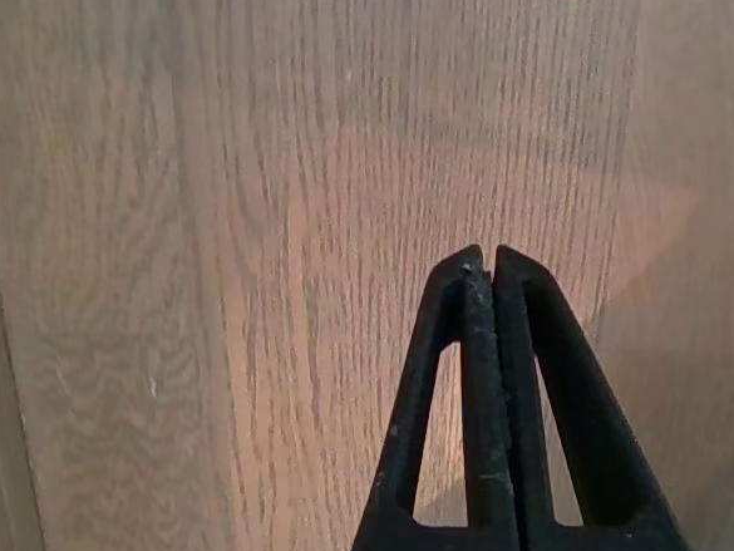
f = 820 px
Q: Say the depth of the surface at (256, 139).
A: About 474mm.
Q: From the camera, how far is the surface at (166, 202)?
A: About 489mm.
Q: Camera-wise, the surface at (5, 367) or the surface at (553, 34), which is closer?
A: The surface at (553, 34).
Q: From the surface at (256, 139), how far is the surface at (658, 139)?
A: About 229mm.
